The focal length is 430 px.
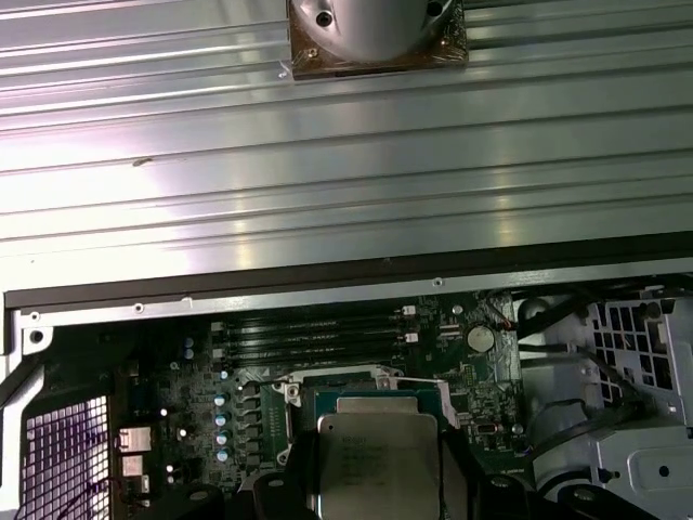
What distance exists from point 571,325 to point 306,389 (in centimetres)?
22.2

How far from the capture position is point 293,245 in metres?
0.38

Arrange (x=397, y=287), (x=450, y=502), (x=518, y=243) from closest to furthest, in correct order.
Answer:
1. (x=450, y=502)
2. (x=397, y=287)
3. (x=518, y=243)

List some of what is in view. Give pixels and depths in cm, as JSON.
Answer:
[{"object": "cpu", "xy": [379, 450], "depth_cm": 14.9}]

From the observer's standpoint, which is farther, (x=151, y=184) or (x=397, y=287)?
(x=151, y=184)

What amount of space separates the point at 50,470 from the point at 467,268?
25.7cm

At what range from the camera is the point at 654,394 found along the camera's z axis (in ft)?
0.89

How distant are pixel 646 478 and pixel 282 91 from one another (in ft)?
1.30

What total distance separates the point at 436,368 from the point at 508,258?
6.42 inches

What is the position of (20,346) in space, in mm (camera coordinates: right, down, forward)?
(-152, 37, 198)

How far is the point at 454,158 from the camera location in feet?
1.25

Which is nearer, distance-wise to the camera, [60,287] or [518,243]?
[60,287]

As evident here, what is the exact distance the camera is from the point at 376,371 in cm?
33.3

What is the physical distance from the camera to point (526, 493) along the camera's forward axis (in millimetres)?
108

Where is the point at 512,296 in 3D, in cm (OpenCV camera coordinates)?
(13.8, 2.5, 35.3)

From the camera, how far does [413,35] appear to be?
35.9 centimetres

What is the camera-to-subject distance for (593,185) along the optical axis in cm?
37.4

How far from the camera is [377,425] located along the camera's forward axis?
0.493ft
